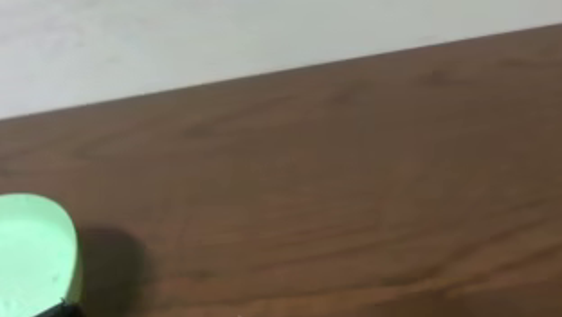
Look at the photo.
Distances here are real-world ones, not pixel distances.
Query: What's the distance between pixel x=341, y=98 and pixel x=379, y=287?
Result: 25.2 cm
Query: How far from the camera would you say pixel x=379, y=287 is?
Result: 33.3 cm
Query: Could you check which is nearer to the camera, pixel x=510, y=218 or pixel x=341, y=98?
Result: pixel x=510, y=218
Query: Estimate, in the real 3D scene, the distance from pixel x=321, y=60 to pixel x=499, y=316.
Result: 38.1 cm
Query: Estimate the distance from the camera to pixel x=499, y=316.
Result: 29.4 cm
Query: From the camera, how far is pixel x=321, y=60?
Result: 61.8 cm
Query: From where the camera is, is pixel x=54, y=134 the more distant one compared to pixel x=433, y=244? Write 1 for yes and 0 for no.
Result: 1
